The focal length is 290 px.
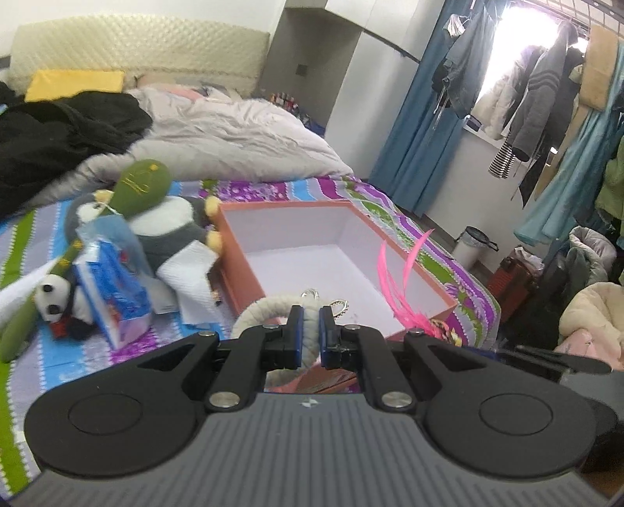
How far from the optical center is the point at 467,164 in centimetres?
209.3

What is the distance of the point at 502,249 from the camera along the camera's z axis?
196.2 centimetres

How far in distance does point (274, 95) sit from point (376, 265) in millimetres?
1851

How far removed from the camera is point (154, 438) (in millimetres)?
42

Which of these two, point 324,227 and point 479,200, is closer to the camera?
point 324,227

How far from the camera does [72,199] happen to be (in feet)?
1.626

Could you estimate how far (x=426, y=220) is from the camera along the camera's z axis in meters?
2.463

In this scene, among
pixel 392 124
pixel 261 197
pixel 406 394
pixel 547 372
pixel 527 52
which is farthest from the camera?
pixel 392 124

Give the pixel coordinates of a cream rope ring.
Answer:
(257, 316)

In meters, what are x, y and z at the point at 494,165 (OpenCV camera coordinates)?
(1.064, -0.462, 1.420)

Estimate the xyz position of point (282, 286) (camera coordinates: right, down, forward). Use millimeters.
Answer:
(-55, 77, 548)

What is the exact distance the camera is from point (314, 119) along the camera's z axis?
207.5 centimetres

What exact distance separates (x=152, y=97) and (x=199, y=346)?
3.787 feet

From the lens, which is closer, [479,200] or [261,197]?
[261,197]

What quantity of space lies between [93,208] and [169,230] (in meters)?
0.157

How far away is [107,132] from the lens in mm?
577

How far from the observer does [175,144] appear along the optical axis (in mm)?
695

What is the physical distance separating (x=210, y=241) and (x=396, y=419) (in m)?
0.448
